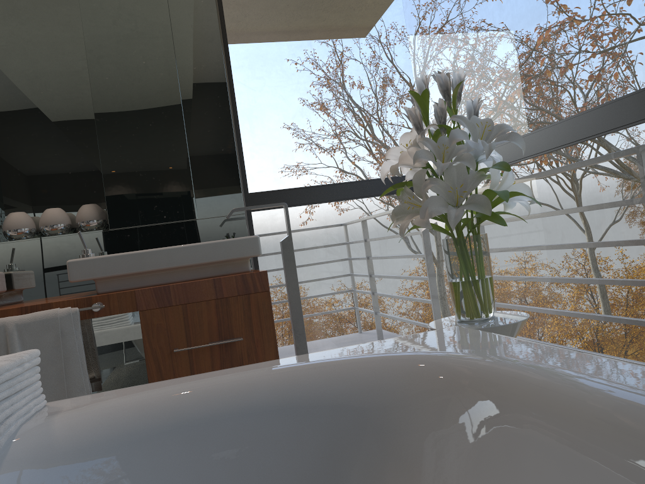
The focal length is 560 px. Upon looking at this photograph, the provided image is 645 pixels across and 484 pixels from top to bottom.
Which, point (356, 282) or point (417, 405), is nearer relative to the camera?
point (417, 405)

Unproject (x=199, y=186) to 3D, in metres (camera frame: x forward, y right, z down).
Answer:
(2.66, -0.58, -0.24)

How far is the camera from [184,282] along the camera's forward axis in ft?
7.13

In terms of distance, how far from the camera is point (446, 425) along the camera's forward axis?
1.08 m

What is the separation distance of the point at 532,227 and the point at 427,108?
2.67m

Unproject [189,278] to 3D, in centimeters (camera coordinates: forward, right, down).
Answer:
(229, -54, 17)

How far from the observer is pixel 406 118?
577cm

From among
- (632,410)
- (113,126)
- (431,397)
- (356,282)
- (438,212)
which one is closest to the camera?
(632,410)

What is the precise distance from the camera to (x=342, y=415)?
3.93 feet

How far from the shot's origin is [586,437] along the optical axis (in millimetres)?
783

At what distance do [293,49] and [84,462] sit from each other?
4930mm

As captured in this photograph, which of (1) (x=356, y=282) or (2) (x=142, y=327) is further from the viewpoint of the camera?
(1) (x=356, y=282)

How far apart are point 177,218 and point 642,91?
192 centimetres

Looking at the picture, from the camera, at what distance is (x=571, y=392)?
2.82 feet

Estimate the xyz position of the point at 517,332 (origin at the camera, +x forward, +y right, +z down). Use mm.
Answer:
(1641, 573, 282)

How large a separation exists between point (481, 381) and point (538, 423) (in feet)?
0.57

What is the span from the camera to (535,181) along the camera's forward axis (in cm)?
411

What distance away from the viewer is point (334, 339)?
8571 mm

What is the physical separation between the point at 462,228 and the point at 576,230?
2397 mm

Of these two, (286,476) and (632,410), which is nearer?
(632,410)

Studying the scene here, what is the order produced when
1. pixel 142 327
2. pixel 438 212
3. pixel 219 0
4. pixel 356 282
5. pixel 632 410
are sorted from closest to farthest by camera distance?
pixel 632 410
pixel 438 212
pixel 142 327
pixel 219 0
pixel 356 282

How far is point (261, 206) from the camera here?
2.45m

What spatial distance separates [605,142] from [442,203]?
1101cm
